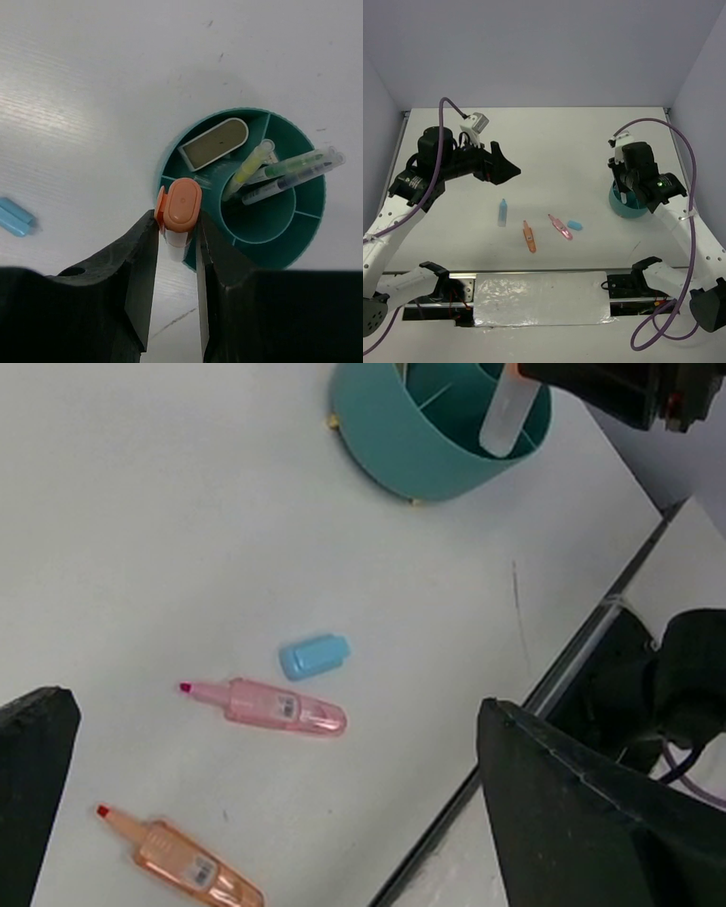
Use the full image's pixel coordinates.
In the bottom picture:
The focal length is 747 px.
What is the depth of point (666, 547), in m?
0.727
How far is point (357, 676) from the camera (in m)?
0.519
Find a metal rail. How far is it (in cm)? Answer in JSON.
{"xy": [548, 697], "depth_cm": 59.6}
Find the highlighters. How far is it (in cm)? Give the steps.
Pixel: (184, 864)
Opposite edges: (166, 883), (192, 839)
Span in pixels = sqrt((192 - 166)^2 + (883 - 839)^2) = 51 px
Real span ≈ 2.7 cm
Depth = focal length * real span / span in pixels = 747 * 2.7 / 51 = 39.5 cm
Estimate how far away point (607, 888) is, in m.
0.087
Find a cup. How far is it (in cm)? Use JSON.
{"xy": [406, 432], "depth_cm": 49.8}
